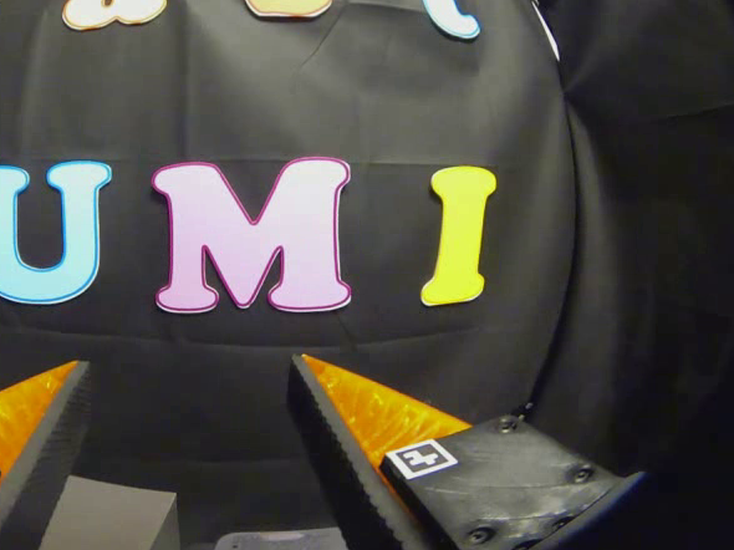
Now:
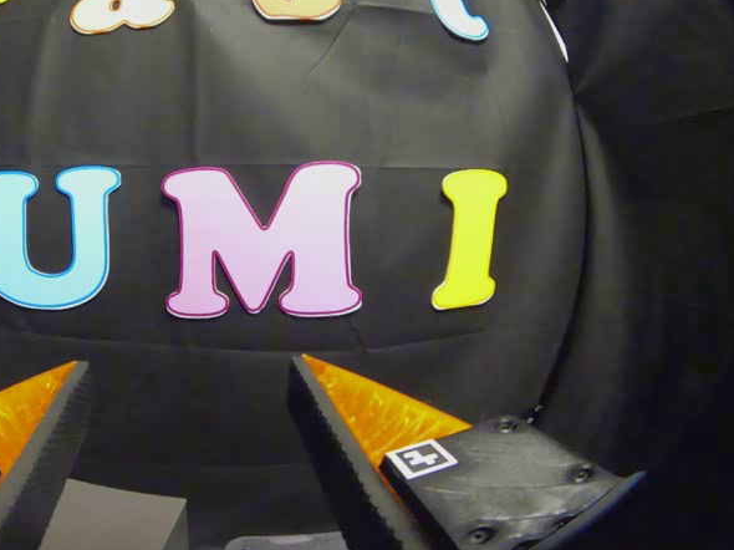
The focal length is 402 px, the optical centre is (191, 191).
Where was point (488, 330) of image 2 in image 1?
[478, 326]
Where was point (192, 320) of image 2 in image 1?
[182, 315]
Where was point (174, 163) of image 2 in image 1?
[165, 158]
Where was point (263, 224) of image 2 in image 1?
[252, 219]
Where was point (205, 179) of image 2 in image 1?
[196, 174]
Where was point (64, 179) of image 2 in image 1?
[55, 174]
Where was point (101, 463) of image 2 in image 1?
[92, 457]
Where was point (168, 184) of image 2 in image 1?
[159, 179]
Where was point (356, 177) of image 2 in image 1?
[345, 173]
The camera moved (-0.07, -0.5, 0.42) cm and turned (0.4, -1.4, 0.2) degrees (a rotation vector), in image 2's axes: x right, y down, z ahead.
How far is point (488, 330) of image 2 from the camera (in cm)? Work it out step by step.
Match in image 1: (478, 326)
Lens distortion: too large to triangulate
Estimated depth ≈ 61.8 cm
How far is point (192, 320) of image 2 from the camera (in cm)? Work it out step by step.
Match in image 1: (182, 315)
Lens distortion: too large to triangulate
Estimated depth ≈ 69.9 cm
